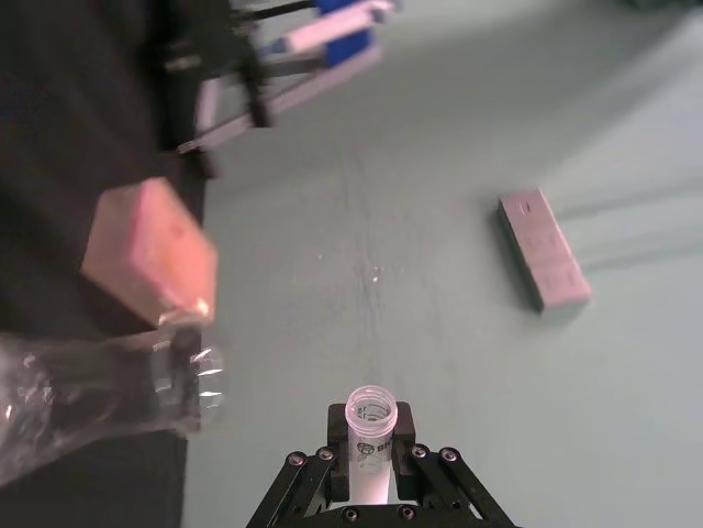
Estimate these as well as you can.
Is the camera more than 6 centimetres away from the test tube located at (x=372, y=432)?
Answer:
yes
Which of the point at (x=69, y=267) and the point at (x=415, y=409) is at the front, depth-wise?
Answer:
the point at (x=69, y=267)
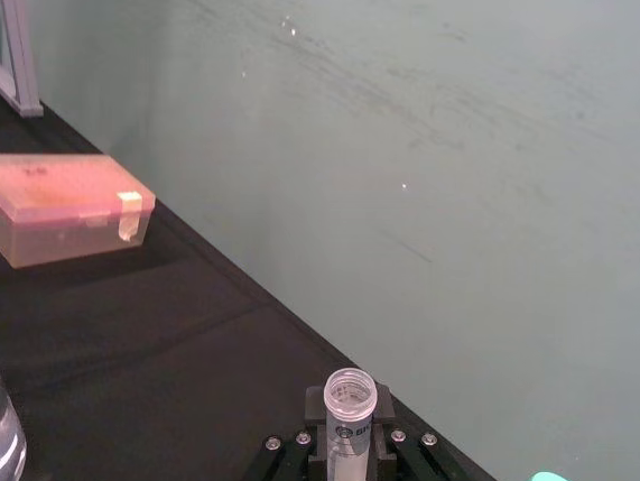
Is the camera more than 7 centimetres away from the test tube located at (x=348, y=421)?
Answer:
yes
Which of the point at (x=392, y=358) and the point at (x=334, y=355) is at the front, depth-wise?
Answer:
the point at (x=334, y=355)
